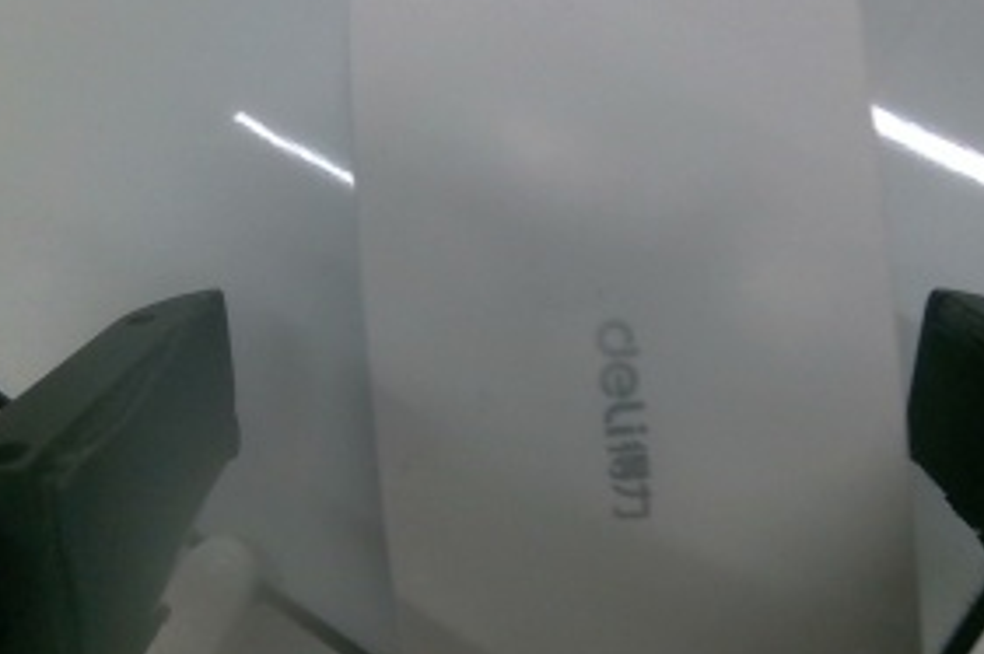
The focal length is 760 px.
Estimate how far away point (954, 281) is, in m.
0.104
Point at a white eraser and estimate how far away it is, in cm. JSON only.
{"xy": [625, 281], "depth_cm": 10.6}
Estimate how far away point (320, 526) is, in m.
0.123
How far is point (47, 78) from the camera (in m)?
0.131
